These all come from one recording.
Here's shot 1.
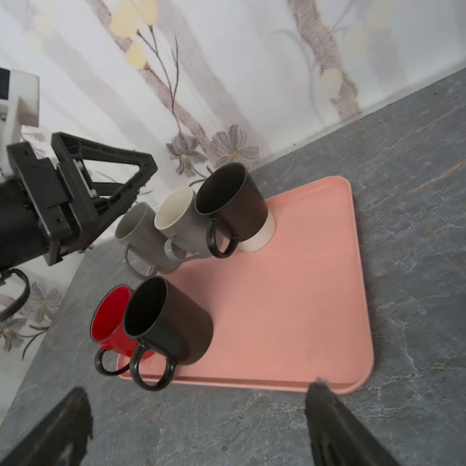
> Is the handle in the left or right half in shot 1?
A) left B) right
A
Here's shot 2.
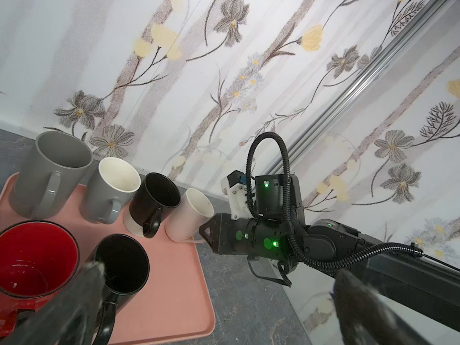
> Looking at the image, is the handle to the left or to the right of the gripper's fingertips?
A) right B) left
B
